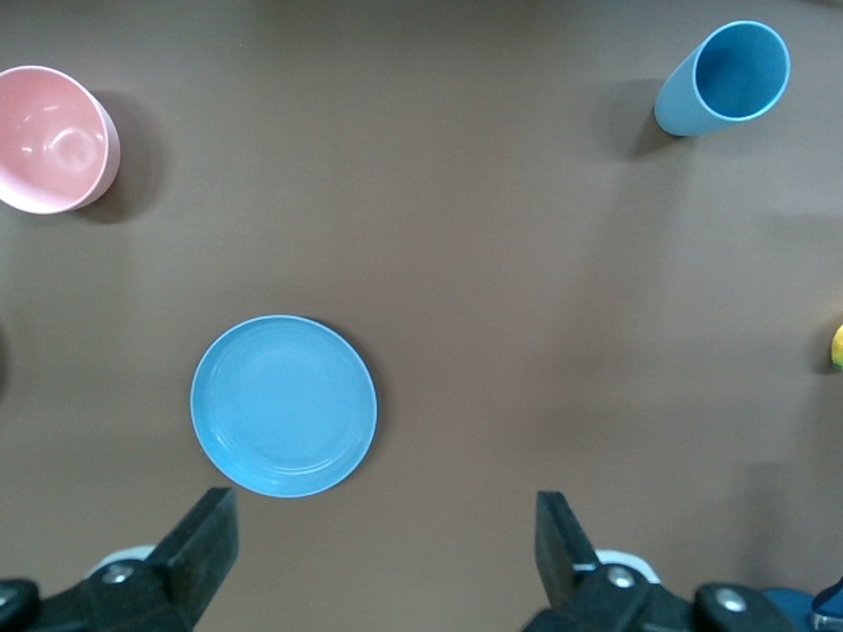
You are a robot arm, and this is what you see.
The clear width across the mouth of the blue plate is 18.8 centimeters.
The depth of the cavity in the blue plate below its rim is 1.6 centimeters.
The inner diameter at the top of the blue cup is 7.5 centimeters.
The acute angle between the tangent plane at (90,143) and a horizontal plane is 7°.
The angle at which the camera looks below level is 83°.
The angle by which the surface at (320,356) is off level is 6°.
